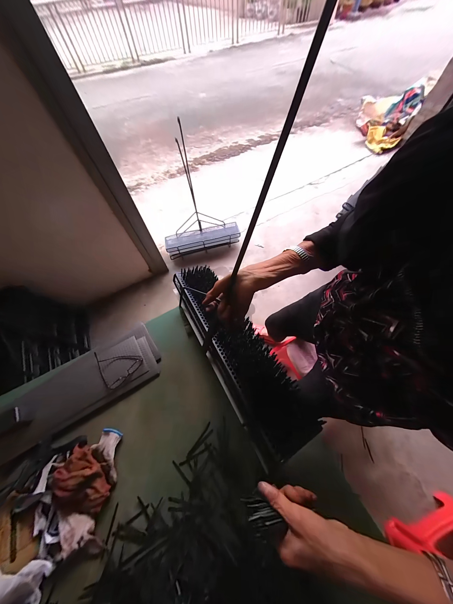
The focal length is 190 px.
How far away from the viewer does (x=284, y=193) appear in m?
2.000

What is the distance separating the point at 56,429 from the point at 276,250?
1.743 meters

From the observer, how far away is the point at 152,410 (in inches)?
24.20

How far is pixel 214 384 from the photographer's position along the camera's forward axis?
685mm

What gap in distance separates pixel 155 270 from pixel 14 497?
4.372 feet

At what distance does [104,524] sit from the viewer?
502 mm

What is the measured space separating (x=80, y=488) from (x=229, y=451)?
0.397 m

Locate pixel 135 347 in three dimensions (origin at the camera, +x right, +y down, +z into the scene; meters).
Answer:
(-0.330, 0.165, 0.693)

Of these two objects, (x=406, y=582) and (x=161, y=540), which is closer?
(x=406, y=582)

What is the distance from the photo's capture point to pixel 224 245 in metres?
1.656

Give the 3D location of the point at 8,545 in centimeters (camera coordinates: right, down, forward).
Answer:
(-48.7, 54.4, 42.6)

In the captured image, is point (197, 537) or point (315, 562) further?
point (197, 537)

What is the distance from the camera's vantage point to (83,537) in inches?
18.63

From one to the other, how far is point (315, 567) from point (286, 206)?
2235mm

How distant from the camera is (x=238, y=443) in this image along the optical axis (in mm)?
570

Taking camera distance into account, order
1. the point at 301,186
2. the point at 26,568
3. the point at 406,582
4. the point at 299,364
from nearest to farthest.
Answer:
the point at 406,582, the point at 26,568, the point at 299,364, the point at 301,186

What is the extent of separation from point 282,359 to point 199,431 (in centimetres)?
52.1

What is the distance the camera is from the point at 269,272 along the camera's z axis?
14.79 inches

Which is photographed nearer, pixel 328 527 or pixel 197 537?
pixel 328 527

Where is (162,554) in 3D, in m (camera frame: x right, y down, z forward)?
(-0.159, 0.623, 0.471)

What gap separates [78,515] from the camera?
1.625 feet

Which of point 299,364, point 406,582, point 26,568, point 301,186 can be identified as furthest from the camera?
point 301,186

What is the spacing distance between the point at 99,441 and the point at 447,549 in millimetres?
1348
